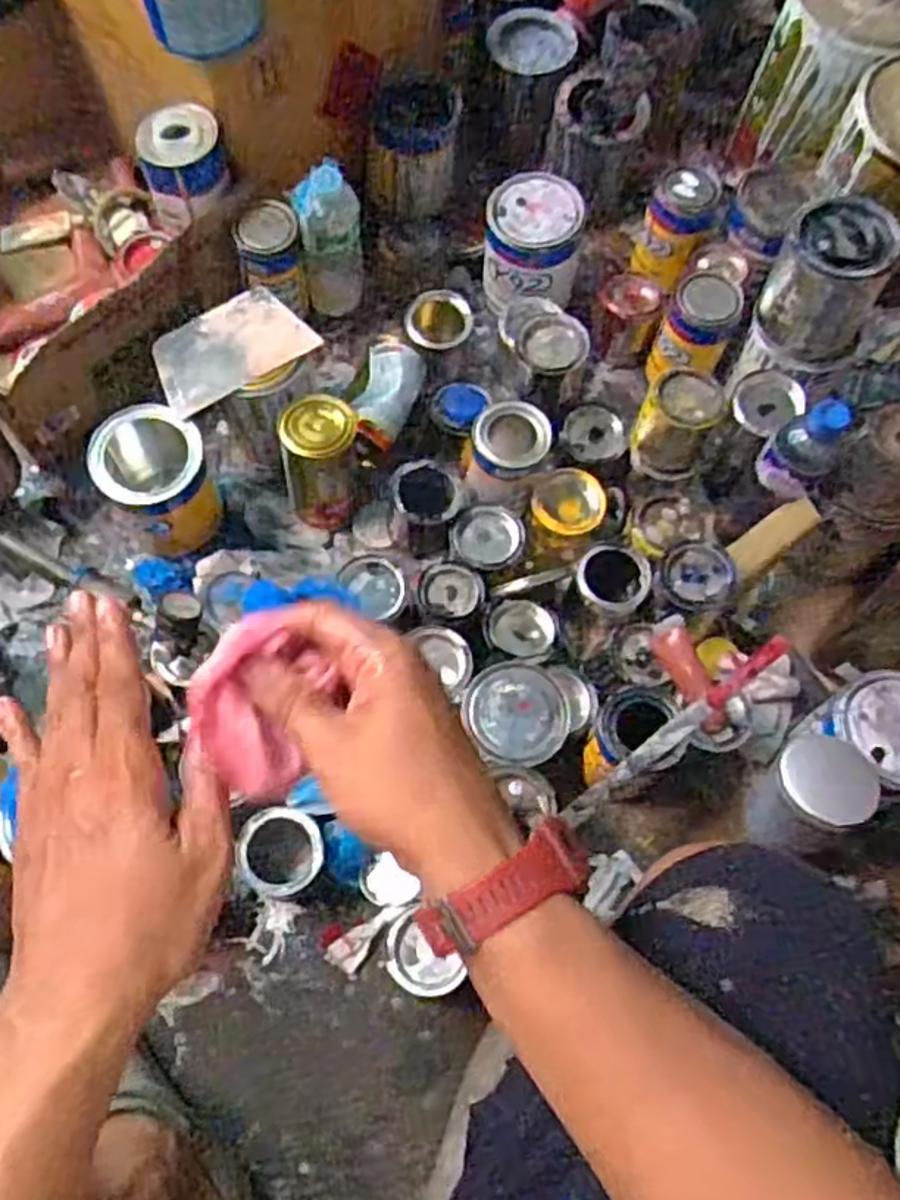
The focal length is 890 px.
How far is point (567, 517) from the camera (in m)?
0.892
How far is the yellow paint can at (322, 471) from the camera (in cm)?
90.6
